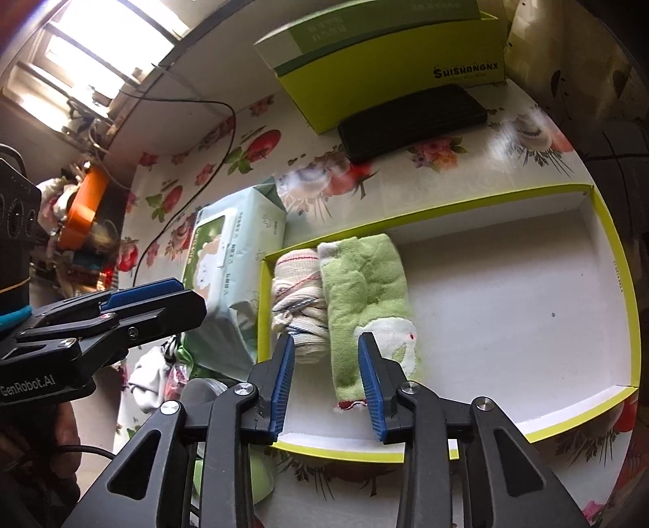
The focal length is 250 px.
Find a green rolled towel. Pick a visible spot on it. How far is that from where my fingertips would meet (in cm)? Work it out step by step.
Where the fingertips would meet: pixel (325, 345), depth ≈ 12.9 cm
Green rolled towel: pixel (365, 293), depth ≈ 15.1 cm
Ahead = object depth − fingertip depth = 15.1 − 12.9 = 2.2 cm
Right of the fingertips ≈ 2.4 cm
Down from the fingertips ≈ -2.6 cm
Straight-line distance = √(ahead² + right² + down²) = √(2.2² + 2.4² + (-2.6)²) = 4.2 cm
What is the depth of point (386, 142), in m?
0.22
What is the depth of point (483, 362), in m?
0.13
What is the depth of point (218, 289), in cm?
17.6
